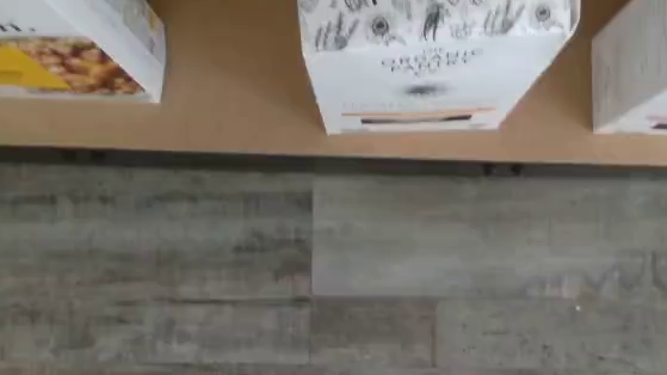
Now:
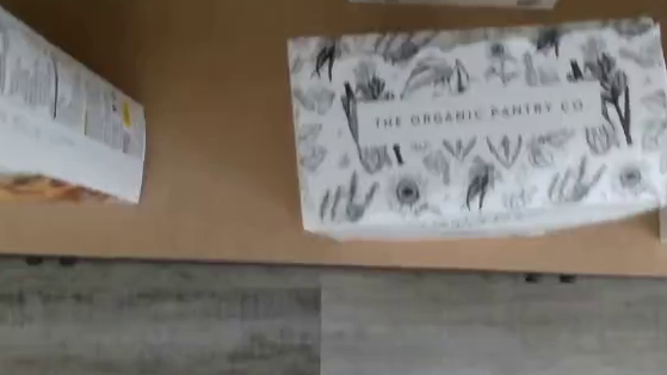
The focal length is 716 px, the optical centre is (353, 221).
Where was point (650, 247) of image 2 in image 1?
[586, 138]
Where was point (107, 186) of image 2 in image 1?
[138, 76]
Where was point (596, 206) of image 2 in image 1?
[519, 37]
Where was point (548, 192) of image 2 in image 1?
[483, 25]
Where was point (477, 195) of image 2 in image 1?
[431, 27]
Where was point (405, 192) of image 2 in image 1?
[378, 26]
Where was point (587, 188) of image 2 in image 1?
[512, 22]
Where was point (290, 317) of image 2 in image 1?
[286, 215]
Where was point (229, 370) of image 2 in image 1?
[234, 261]
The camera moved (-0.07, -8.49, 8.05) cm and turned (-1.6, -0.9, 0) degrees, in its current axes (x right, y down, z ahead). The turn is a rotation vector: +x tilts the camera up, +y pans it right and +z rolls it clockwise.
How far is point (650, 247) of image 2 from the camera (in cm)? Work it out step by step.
In image 1: (586, 138)
Lens distortion: small
Without the rotation = (586, 138) rotated by (1.6, 0.9, 0) degrees = (599, 117)
Shift in y = 117 - 247 = -130 px
Pixels from centre = 117 - 221 = -104 px
Depth = (focal length × move down - pixels from centre × move ahead) / shift = (716 × (-8.49) - (-104) × 8.05) / (-130) = (-6078.84 - (-837.2)) / (-130) = -5241.64 / (-130) = 40.3 cm
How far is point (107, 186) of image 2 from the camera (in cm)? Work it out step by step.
In image 1: (138, 76)
Lens distortion: small
Without the rotation = (138, 76) rotated by (1.6, 0.9, 0) degrees = (149, 56)
Shift in y = 56 - 186 = -130 px
Pixels from centre = 56 - 221 = -165 px
Depth = (focal length × move down - pixels from centre × move ahead) / shift = (716 × (-8.49) - (-165) × 8.05) / (-130) = (-6078.84 - (-1328.25)) / (-130) = -4750.59 / (-130) = 36.5 cm
